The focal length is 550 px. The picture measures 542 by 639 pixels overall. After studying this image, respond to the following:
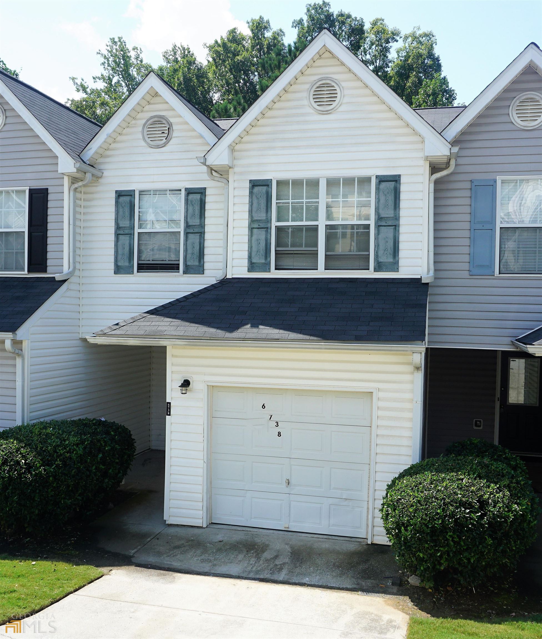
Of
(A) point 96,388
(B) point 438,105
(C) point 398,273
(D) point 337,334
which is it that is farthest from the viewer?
(B) point 438,105

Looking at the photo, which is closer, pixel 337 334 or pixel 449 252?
pixel 337 334

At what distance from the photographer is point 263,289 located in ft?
30.8

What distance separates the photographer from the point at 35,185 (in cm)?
1066

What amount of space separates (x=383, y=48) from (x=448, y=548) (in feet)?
115

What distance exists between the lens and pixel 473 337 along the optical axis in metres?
9.56

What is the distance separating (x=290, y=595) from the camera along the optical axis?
6.60 meters

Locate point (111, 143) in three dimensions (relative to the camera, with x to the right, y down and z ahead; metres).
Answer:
(-3.09, -3.41, 10.68)

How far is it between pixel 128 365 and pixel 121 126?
508cm

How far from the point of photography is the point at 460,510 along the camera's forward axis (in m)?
6.18

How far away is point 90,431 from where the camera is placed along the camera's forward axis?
8969 millimetres

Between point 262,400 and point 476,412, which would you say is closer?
point 262,400

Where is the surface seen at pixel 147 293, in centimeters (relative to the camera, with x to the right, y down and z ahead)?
(-237, -50, 1057)

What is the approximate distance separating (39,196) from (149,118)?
260 centimetres

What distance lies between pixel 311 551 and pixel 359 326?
3.25 m

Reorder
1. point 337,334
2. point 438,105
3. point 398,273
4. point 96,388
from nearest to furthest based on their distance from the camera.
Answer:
point 337,334
point 398,273
point 96,388
point 438,105

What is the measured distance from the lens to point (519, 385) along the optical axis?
1284 centimetres

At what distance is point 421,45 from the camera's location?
3369 cm

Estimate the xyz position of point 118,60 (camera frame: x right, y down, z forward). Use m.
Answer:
(-9.96, -16.91, 35.94)

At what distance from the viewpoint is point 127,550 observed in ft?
25.6

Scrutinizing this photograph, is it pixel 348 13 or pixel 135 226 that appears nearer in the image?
pixel 135 226

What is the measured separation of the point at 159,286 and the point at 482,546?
7024 mm

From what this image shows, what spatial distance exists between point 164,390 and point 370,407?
6.40 meters
